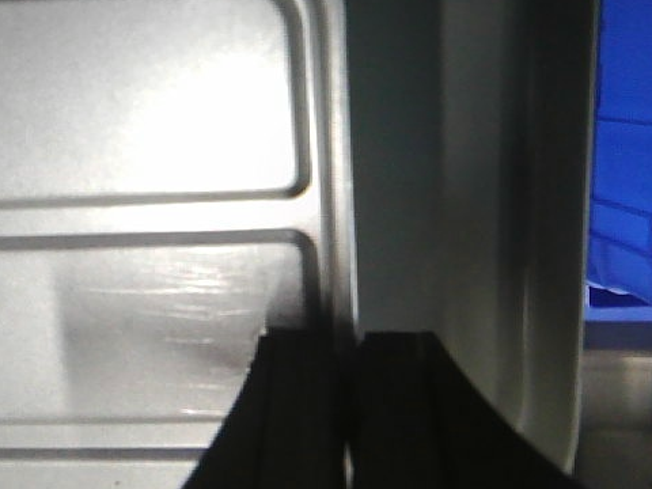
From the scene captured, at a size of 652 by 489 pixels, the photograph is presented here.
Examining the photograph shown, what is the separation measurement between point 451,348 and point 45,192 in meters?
0.124

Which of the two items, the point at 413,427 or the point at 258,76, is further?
the point at 258,76

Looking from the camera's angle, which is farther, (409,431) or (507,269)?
(507,269)

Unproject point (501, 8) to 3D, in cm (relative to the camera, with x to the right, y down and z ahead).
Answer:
(4.5, -6.0, 16.7)

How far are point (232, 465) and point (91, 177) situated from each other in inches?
2.34

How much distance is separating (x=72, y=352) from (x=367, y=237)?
84mm

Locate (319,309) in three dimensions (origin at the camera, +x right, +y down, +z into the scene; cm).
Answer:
(-0.1, 1.2, 12.4)

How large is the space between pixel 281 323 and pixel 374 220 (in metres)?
0.067

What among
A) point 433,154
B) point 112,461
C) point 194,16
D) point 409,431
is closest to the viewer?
point 409,431

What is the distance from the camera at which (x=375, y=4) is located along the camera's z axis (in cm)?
16.7

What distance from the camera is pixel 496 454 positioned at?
0.082 metres

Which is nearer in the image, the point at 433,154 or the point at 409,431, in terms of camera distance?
the point at 409,431

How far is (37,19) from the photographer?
0.379 ft

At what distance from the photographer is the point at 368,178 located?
0.181 metres

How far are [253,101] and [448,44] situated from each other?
0.244ft

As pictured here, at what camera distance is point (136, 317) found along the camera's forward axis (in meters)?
0.127

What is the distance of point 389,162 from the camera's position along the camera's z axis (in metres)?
0.178

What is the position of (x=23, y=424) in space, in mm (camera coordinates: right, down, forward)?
(-60, 36, 140)

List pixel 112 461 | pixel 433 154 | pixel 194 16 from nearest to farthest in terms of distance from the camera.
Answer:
pixel 194 16
pixel 112 461
pixel 433 154

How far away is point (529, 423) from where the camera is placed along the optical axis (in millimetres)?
200

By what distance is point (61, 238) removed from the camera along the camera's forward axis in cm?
12.3

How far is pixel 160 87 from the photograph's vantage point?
115 millimetres
